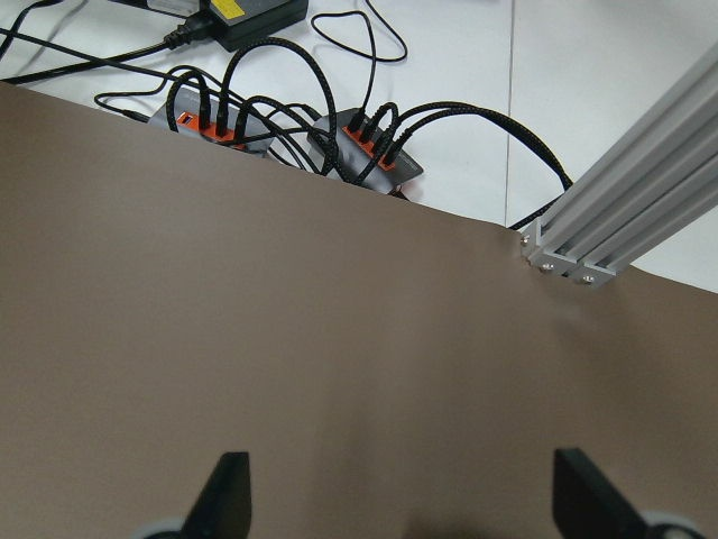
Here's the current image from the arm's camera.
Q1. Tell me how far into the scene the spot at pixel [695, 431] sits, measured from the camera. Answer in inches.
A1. Roughly 14.4 inches.

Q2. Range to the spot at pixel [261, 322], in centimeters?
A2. It's roughly 32.8 centimeters from the lens.

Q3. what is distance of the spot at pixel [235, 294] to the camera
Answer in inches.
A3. The camera is 13.1 inches from the spot at pixel [235, 294].

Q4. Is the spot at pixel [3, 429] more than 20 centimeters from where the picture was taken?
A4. yes

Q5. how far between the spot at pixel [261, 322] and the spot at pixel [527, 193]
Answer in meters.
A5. Best guess: 0.352 meters.

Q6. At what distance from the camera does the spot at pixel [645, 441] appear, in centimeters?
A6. I'd say 35.2 centimeters.

